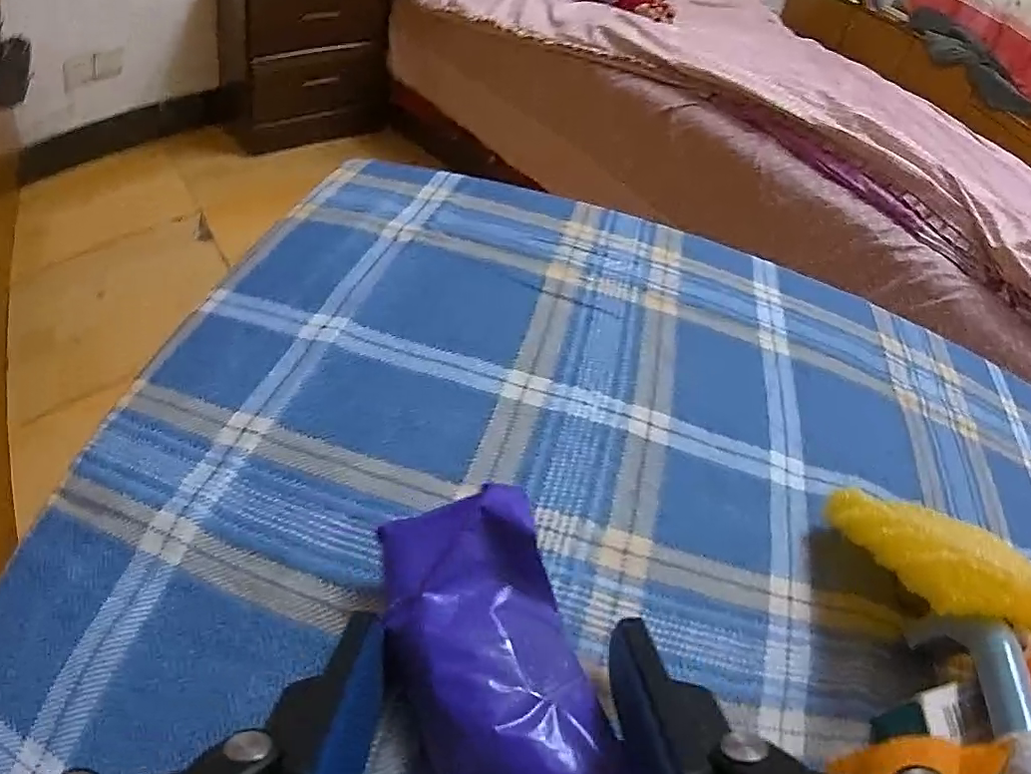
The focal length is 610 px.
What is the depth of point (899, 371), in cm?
22.8
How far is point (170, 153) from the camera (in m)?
1.372
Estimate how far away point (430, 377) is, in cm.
17.8
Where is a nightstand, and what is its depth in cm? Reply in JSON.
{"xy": [300, 37], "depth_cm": 117.8}
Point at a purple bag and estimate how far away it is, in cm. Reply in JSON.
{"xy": [521, 748], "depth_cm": 9.6}
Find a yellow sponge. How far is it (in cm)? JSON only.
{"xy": [953, 564], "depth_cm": 11.5}
